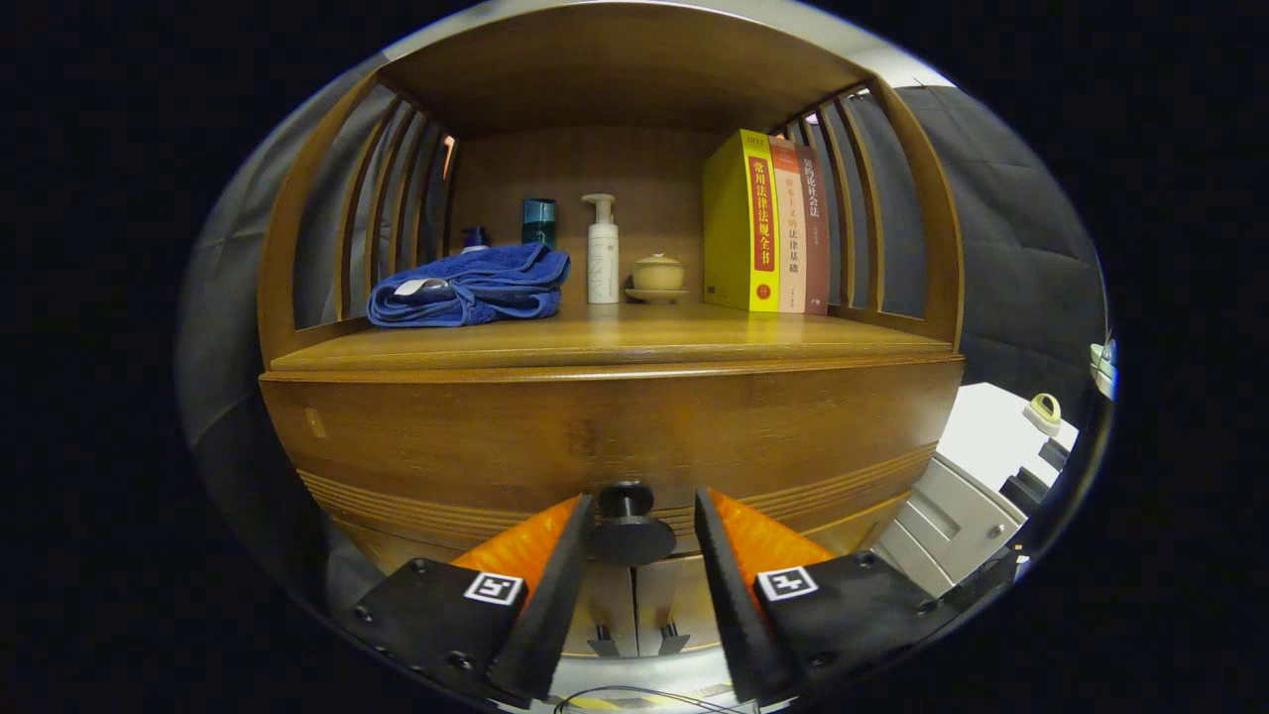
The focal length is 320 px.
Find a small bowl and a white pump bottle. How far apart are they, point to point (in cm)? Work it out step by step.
Small bowl: pixel (658, 271), depth ≈ 40.7 cm
White pump bottle: pixel (601, 234), depth ≈ 41.8 cm
Offset across the image ≈ 10.6 cm
Depth offset = 41.8 - 40.7 = 1.1 cm
Total distance = √(offset across the image² + depth offset²) = √(10.6² + 1.1²) = 10.7 cm
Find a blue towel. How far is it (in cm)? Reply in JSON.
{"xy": [496, 284], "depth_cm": 23.6}
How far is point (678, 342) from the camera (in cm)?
15.6
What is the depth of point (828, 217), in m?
0.321
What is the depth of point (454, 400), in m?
0.131
